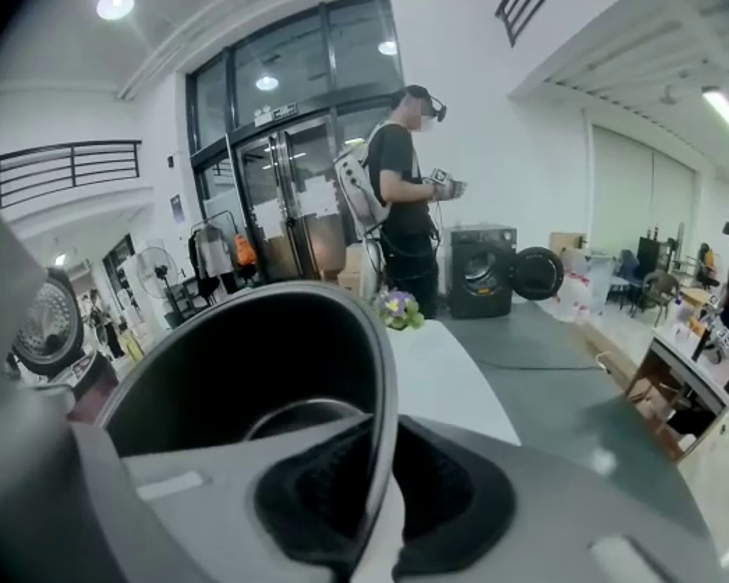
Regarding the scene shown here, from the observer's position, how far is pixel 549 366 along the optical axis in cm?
118.6

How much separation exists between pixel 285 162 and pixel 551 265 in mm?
3442

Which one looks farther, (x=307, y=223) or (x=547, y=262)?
(x=307, y=223)

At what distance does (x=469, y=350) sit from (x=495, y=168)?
2148mm

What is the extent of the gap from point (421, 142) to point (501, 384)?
2.603m

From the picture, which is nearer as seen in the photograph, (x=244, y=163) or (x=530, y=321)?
(x=530, y=321)

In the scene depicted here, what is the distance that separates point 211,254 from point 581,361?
15.526 feet

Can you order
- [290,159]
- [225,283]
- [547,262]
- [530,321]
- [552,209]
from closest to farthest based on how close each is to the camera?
[547,262] < [530,321] < [552,209] < [290,159] < [225,283]

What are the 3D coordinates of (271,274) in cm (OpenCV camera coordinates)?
(-159.5, -31.3, 352.8)

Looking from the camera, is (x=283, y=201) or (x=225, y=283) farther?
(x=225, y=283)

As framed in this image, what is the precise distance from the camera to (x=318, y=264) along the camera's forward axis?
3.313 meters

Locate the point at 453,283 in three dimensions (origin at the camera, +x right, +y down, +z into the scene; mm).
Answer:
(823, -82, 1844)

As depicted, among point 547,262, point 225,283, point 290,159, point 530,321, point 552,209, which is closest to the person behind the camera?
point 547,262

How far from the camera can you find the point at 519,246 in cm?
229.2

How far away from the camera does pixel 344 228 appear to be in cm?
299.3

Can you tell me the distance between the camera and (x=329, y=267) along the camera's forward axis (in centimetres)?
330.3

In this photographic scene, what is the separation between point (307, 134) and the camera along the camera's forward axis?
2600 mm

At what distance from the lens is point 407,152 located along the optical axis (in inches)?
33.95

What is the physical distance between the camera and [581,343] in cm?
127.0

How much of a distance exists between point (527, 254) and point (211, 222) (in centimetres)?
426.8

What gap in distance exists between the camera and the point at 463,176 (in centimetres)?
218.8

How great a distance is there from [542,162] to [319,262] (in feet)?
11.040

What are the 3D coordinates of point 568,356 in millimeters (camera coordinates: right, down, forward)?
(1662, 499, 1205)
